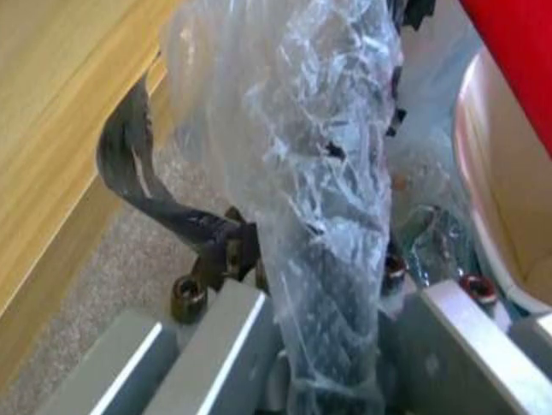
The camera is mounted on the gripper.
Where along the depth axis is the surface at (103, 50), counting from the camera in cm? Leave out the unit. 35.7
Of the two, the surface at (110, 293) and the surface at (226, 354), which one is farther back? surface at (110, 293)
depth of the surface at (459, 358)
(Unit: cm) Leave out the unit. 8.4
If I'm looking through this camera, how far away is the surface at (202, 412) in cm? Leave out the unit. 7.3
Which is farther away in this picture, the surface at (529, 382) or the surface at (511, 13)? surface at (511, 13)
